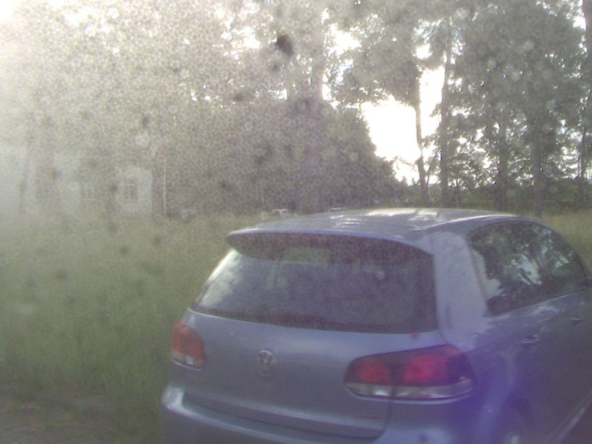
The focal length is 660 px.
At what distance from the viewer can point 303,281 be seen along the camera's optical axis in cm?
319

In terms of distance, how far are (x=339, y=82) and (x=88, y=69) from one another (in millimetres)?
10592

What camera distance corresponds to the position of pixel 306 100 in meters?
22.4

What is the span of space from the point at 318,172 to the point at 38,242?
15.2 m

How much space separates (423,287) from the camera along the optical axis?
9.07ft

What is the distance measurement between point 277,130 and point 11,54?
8.25 meters

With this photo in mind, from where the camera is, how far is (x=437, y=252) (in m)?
2.81

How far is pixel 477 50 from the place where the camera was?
250 inches

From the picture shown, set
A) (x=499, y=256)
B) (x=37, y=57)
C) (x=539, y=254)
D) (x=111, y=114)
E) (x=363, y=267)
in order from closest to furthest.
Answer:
(x=363, y=267)
(x=499, y=256)
(x=539, y=254)
(x=37, y=57)
(x=111, y=114)

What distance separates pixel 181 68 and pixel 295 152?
191 inches

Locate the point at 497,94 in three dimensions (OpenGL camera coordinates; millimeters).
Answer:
(15370, 9301, -49024)

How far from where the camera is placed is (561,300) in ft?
12.0

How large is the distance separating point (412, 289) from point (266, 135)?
71.0 feet

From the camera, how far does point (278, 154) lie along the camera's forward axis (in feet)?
75.7

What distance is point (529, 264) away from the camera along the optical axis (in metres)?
3.63

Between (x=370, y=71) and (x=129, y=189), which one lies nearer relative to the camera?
(x=370, y=71)

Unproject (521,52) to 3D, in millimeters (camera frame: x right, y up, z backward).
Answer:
(2229, 1609, -6323)

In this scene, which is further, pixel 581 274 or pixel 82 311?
pixel 82 311

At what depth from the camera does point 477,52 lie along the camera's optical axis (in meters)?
6.40

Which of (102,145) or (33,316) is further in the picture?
(102,145)

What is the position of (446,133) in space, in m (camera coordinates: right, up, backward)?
(11.19, 6.24, -48.05)

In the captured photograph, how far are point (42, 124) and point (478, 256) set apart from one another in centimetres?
1952

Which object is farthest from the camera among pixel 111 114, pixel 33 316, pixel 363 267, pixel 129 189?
pixel 129 189
